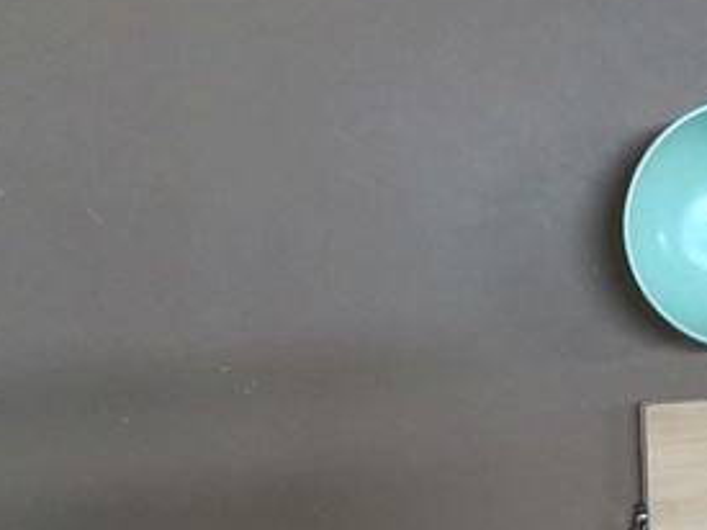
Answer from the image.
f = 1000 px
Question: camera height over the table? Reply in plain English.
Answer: The camera is at 57.5 centimeters.

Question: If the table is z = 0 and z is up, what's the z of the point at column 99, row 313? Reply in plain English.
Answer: It's 0.0 centimeters up.

